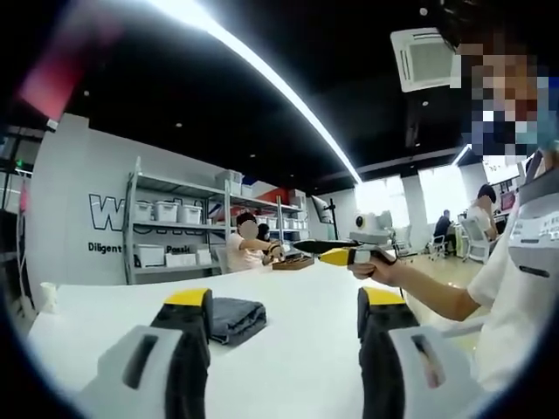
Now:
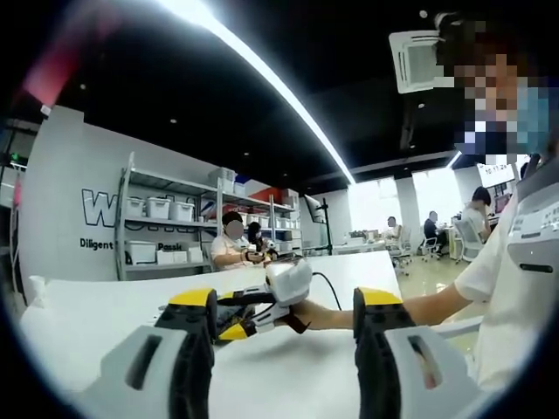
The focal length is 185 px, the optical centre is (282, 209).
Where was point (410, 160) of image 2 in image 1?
[415, 158]
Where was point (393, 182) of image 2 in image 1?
[399, 180]
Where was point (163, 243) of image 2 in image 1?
[172, 246]
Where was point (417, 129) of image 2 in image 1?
[421, 127]
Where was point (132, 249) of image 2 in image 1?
[141, 252]
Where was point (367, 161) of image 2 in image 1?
[373, 160]
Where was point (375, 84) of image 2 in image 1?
[378, 83]
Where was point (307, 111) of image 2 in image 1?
[311, 112]
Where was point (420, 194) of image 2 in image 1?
[426, 192]
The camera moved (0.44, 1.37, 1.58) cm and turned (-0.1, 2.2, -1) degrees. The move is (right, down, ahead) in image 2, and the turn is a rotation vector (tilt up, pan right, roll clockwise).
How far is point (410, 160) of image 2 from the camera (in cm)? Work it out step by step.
In image 1: (415, 158)
Lens distortion: too large to triangulate
Depth by eye ~ 480.8 cm
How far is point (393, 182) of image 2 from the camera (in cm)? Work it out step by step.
In image 1: (399, 180)
Lens distortion: too large to triangulate
Depth by eye ~ 568.2 cm
